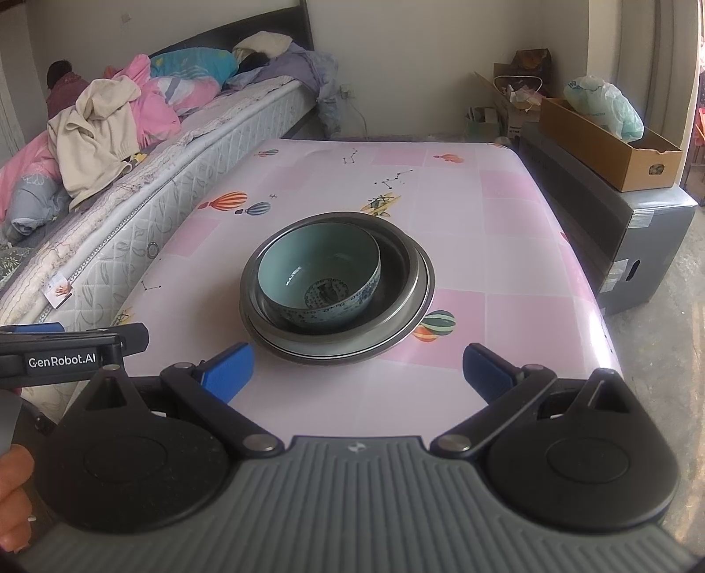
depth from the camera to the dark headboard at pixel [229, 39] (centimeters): 157.3
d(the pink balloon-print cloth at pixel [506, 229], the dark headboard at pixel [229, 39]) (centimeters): 205.6
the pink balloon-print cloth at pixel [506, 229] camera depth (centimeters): 41.3
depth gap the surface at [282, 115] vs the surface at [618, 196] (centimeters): 79.6
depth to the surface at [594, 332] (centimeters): 27.6
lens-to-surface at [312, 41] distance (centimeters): 160.0
